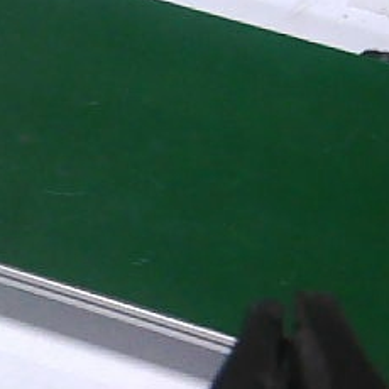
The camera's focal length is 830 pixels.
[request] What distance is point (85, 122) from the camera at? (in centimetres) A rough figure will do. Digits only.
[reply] 37
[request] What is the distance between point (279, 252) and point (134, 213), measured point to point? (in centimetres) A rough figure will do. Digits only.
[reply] 6
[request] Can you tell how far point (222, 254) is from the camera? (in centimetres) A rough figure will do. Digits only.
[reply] 34
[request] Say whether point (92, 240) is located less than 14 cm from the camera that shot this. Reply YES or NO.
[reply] NO.
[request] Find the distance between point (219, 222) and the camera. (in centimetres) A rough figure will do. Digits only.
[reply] 35
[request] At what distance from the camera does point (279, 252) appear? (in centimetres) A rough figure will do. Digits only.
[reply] 34
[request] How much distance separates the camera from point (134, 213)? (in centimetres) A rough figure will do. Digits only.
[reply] 35
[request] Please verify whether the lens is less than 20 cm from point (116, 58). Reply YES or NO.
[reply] NO.
